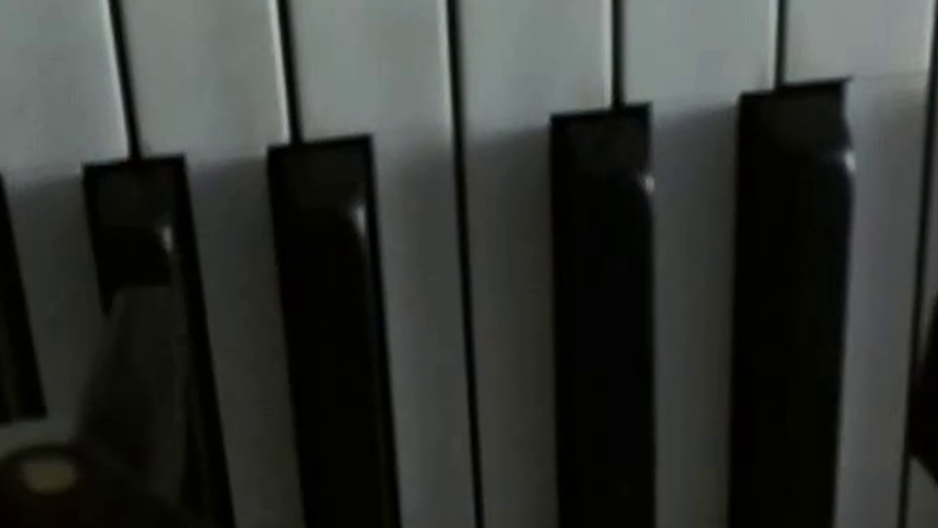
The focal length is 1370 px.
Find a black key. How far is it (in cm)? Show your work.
Position in the image: (605, 137)
Opposite edges: (555, 371), (652, 370)
Size in the image = sqrt((652 - 555)^2 + (371 - 370)^2) = 97 px
True size: about 1.5 cm
Depth = focal length * true size / size in the image = 1370 * 1.5 / 97 = 21.2 cm
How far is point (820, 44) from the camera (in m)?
0.200
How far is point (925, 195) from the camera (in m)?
0.209
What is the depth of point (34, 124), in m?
0.199
